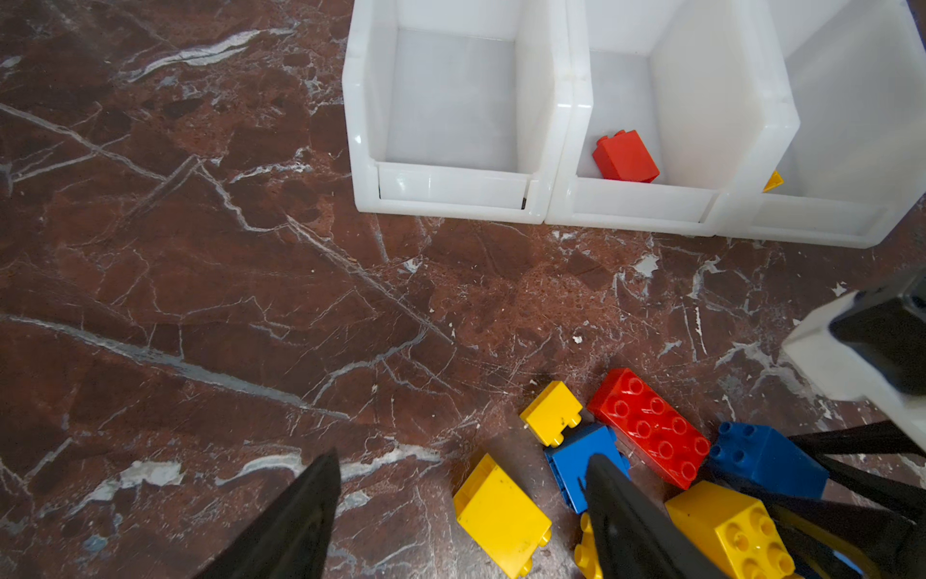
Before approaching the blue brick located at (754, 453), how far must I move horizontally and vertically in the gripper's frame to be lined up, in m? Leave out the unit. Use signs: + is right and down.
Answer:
(0.171, 0.077)
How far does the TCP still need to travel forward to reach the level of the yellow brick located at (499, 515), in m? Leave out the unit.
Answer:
0.038
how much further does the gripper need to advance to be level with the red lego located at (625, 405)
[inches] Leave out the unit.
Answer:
3.2
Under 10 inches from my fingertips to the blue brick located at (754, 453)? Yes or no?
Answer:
yes
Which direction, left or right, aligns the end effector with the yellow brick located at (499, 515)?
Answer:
right
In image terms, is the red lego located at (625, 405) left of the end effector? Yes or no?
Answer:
no
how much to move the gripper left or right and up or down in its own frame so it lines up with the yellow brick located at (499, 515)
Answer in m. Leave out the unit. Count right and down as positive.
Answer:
(0.021, 0.084)
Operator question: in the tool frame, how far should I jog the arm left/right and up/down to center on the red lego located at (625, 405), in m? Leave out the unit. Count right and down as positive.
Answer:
(0.099, 0.057)
